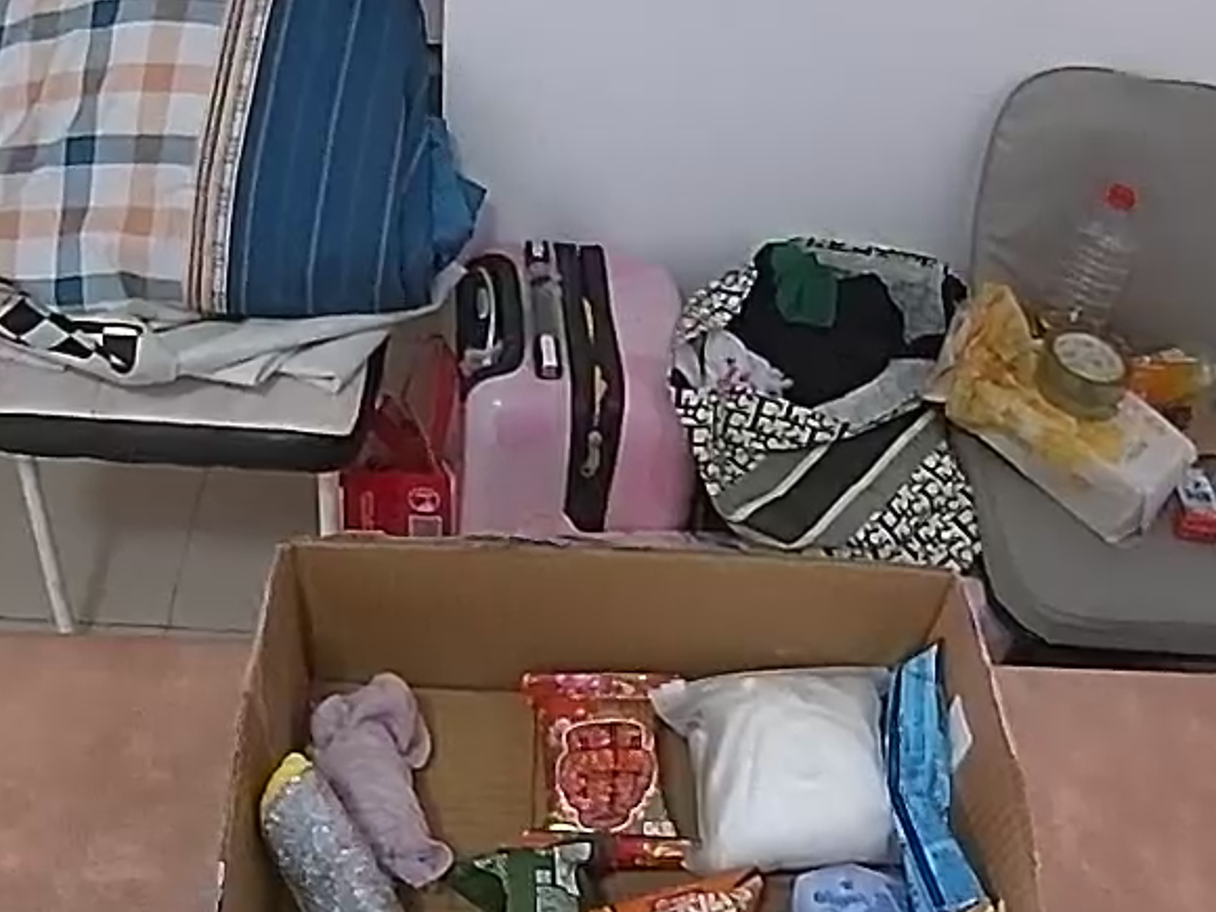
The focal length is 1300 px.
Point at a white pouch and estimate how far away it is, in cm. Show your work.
Location: (776, 768)
Edges: (689, 776), (886, 763)
Apparent size = sqrt((886 - 689)^2 + (776 - 763)^2) = 197 px
Actual size ≈ 9.3 cm
Distance = focal length * actual size / apparent size = 1300 * 9.3 / 197 = 61.4 cm
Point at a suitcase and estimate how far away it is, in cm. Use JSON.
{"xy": [567, 401], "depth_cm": 116.0}
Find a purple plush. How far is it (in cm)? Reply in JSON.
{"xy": [380, 768], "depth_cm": 59.1}
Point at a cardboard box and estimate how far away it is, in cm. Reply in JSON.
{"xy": [1007, 841], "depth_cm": 51.9}
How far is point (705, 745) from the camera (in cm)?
61.7
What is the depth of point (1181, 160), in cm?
110.4
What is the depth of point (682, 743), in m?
0.63
